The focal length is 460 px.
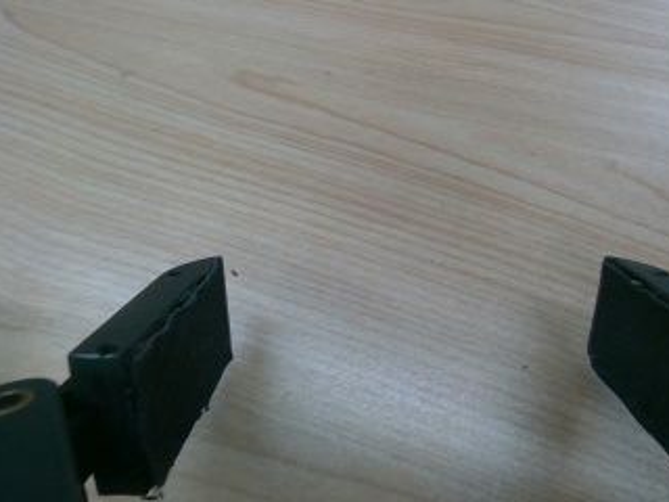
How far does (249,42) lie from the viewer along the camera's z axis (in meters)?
0.153

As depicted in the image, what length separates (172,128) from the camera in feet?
0.455

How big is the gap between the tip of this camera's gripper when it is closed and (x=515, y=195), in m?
0.039

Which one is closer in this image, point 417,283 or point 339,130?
point 417,283

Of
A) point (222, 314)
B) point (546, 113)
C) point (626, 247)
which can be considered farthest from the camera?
point (546, 113)

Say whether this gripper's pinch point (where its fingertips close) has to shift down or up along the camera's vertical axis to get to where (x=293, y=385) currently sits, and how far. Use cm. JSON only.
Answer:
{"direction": "down", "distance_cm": 2.4}

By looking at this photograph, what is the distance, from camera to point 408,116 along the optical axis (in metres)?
0.135

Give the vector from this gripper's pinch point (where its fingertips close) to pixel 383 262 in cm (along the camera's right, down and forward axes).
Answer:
(-0.5, -0.4, 0.4)

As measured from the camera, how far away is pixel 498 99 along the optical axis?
0.443 feet

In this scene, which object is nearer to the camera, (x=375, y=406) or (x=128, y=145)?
(x=375, y=406)

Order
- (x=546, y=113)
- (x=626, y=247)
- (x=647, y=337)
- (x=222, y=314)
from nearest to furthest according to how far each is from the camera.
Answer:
(x=647, y=337) → (x=222, y=314) → (x=626, y=247) → (x=546, y=113)

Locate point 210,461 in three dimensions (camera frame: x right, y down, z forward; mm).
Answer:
(-26, 44, 98)

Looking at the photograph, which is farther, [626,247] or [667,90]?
[667,90]

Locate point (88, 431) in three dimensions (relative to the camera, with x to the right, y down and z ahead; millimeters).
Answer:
(-33, 24, 63)

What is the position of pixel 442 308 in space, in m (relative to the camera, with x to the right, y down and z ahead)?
(0.026, 0.014, 0.108)

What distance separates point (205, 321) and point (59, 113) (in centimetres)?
10.2

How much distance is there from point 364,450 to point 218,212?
71 mm

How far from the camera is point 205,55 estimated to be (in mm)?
151

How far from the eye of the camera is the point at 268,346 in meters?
0.108

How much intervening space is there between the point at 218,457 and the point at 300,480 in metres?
0.018

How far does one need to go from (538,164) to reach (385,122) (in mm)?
46

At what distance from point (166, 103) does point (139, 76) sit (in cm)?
1.6

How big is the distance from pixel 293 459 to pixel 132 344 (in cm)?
5.0

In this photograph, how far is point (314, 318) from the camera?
11.0 cm

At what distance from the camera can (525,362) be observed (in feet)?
0.332

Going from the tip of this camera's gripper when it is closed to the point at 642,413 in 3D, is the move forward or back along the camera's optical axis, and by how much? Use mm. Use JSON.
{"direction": "back", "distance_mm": 39}

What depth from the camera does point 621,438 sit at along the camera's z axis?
9.3 cm
